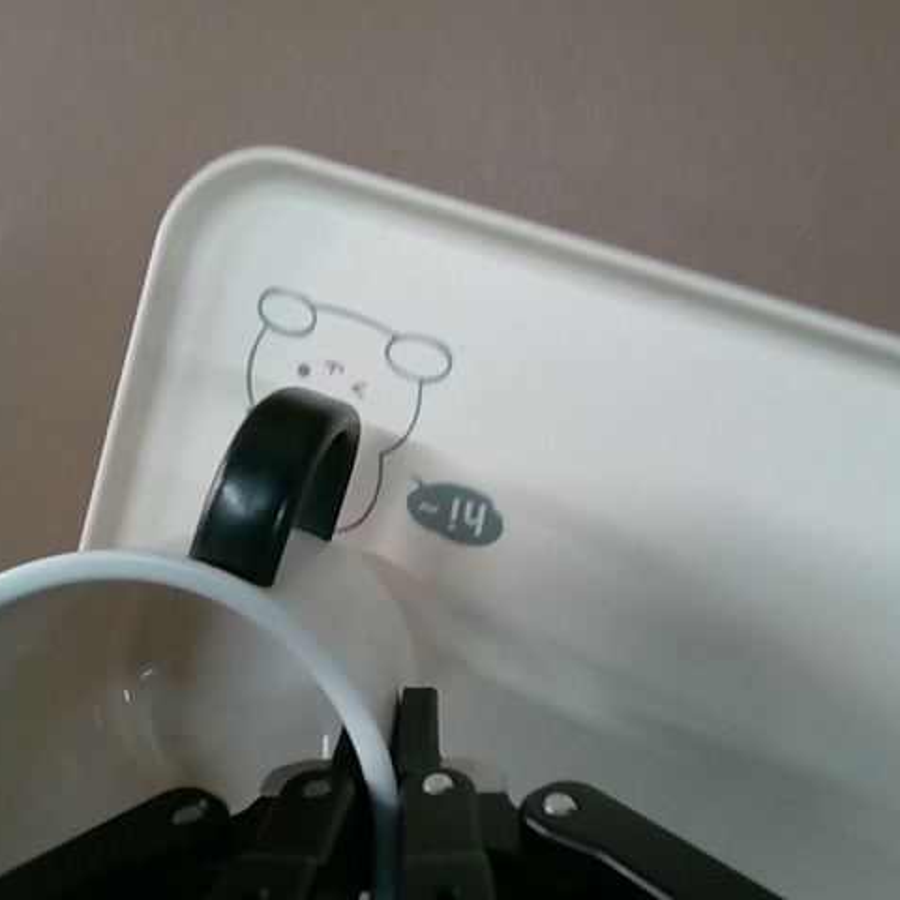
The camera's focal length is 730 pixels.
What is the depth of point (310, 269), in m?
0.21
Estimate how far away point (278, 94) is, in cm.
20.4
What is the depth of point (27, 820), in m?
0.17
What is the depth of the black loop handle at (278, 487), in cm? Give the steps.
Actual span ≈ 4.0 cm
Endpoints: (248, 579), (311, 392)
Span in the image = √((311 − 248)² + (579 − 392)²) = 197 px
Distance = focal length × actual span / span in the image = 730 × 4.0 / 197 = 14.8 cm
